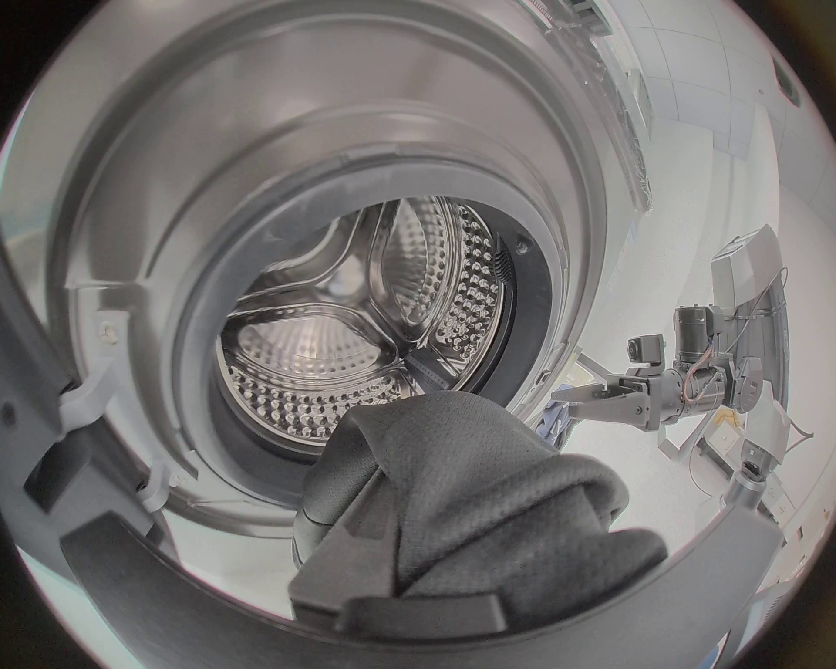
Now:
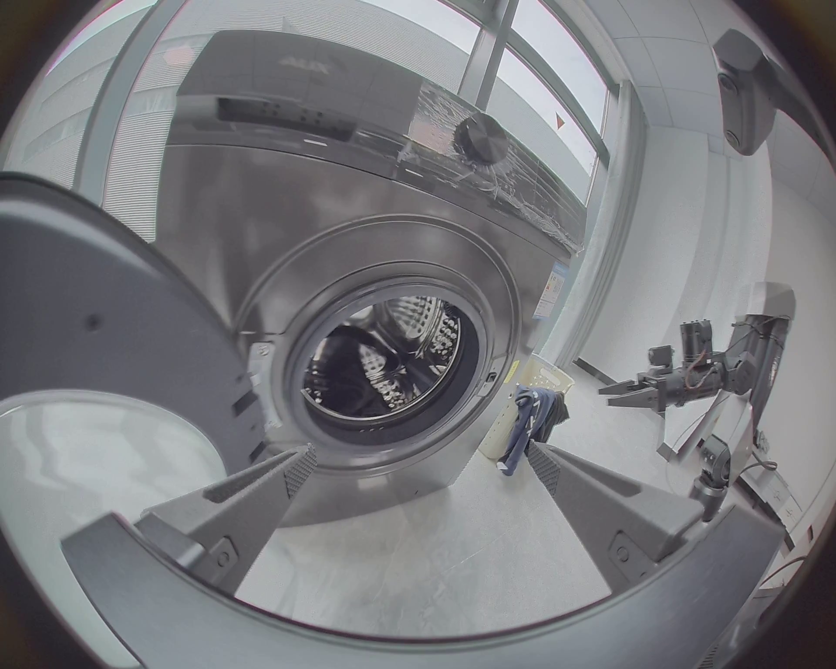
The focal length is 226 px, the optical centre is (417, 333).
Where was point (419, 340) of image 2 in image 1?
[424, 324]
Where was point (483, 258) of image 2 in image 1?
[580, 171]
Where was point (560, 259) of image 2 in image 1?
[636, 214]
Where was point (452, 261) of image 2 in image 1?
[543, 154]
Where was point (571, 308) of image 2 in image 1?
hidden
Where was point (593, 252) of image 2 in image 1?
hidden
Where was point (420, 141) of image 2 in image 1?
out of view
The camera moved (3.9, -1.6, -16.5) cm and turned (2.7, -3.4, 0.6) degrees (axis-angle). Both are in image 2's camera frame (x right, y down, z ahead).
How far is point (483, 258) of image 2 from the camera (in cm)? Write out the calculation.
In image 1: (580, 171)
Lens distortion: too large to triangulate
Estimated depth ≈ 28.4 cm
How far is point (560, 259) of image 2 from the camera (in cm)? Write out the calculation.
In image 1: (636, 214)
Lens distortion: too large to triangulate
Estimated depth ≈ 35.2 cm
